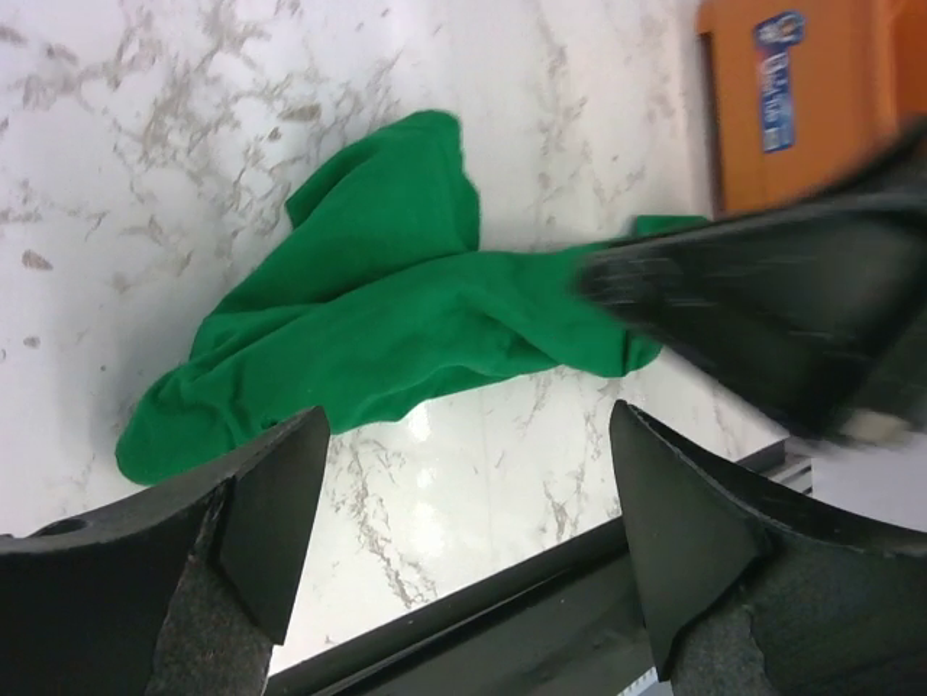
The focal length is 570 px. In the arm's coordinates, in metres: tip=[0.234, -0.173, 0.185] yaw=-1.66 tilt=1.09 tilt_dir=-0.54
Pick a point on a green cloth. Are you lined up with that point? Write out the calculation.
Green cloth: at (378, 312)
Spot straight below the gripper: (242, 401)
Error right in the image ≈ 0.044 m
Error up in the image ≈ 0.042 m
Image right, in the arm's axes = (cos(yaw), sin(yaw)) = (cos(-1.66), sin(-1.66)) = (-0.089, -0.996)
Image up, in the arm's axes = (-sin(yaw), cos(yaw)) = (0.996, -0.089)
Move = error right × image right + error up × image up = 0.044 × (-0.089, -0.996) + 0.042 × (0.996, -0.089) = (0.038, -0.048) m
Target = tip + move = (0.234, -0.173) + (0.038, -0.048) = (0.272, -0.221) m
Length of the move = √(0.038² + (-0.048)²) = 0.061 m
Lined up (within 0.02 m)? 0.061 ≥ 0.02, so no
